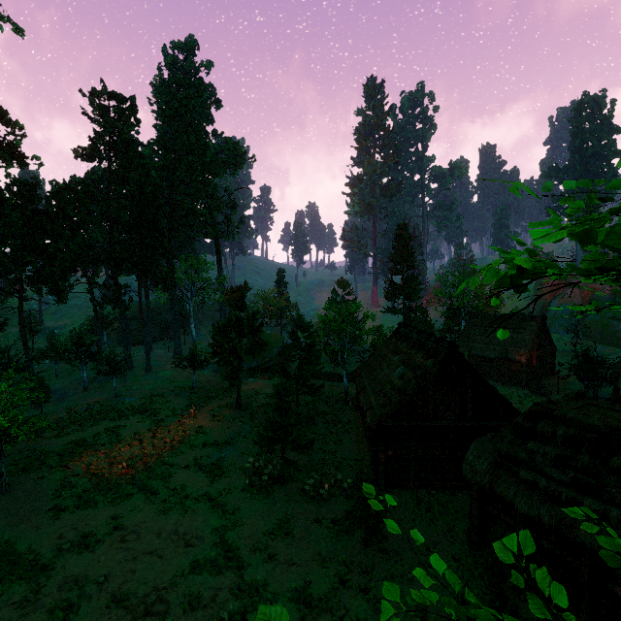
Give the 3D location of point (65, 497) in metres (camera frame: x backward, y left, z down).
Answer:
(-17.11, 13.50, 10.29)

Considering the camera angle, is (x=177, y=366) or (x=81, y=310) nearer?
(x=177, y=366)

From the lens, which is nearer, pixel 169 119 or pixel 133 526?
pixel 133 526

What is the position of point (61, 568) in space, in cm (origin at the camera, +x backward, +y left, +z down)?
(-1271, 1019, 1055)

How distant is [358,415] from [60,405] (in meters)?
30.6

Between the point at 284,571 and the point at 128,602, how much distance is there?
18.8 feet

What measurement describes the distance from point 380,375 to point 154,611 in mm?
16456

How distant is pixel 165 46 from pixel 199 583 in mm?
75052

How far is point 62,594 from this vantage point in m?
11.6

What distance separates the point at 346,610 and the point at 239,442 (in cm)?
1378

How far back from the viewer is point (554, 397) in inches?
1235

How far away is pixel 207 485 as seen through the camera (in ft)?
59.2

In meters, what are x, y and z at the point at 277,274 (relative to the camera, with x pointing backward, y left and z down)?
(-66.06, 6.92, -7.74)

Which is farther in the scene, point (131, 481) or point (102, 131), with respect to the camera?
point (102, 131)

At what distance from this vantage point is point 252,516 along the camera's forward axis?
1574cm

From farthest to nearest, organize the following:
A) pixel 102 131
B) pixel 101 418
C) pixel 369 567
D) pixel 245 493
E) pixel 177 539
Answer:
1. pixel 102 131
2. pixel 101 418
3. pixel 245 493
4. pixel 177 539
5. pixel 369 567

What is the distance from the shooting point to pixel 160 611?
11000mm

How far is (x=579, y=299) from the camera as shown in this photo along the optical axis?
58.0 meters

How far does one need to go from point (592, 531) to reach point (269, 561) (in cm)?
1323

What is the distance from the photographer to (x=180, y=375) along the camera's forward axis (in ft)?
132

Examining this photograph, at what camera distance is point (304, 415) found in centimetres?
2567

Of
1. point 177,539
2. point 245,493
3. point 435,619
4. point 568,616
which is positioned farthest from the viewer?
point 245,493

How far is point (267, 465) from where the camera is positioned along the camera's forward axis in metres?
18.4
